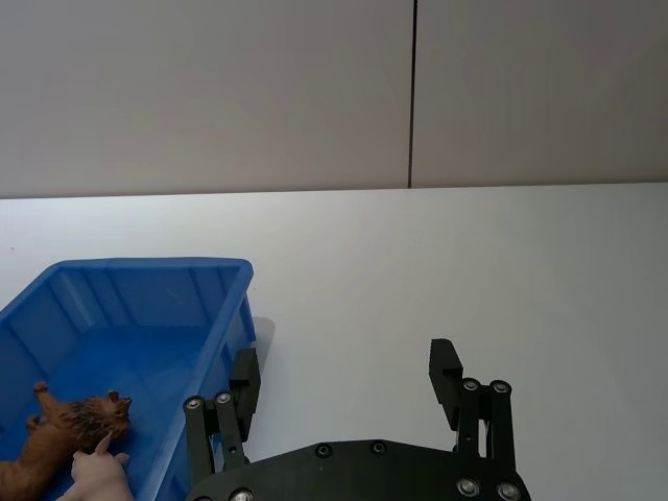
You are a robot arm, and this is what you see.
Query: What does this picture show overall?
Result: A black gripper is held open over a white surface, next to a blue plastic bin with toy animals in it.
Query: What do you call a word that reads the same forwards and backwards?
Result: It is called a palindrome.
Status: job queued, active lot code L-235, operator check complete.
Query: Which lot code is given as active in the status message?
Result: L-235
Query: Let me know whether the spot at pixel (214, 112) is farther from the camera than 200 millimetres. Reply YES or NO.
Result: YES
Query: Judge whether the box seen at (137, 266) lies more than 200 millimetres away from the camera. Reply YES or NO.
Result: YES
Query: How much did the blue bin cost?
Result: Can't tell from the photo.
